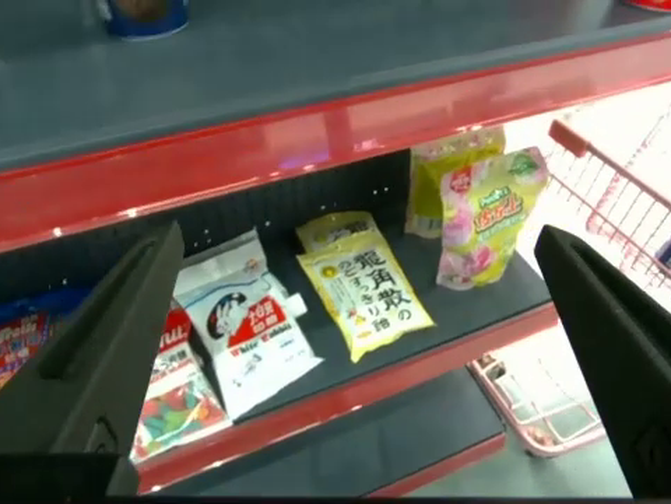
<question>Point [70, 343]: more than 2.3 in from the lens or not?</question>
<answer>yep</answer>
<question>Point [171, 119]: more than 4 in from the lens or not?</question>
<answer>yep</answer>
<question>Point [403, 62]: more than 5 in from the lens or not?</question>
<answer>yep</answer>
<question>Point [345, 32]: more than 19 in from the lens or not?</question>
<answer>nope</answer>
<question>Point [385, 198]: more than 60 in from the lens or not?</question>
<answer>nope</answer>
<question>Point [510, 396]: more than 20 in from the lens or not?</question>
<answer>yep</answer>
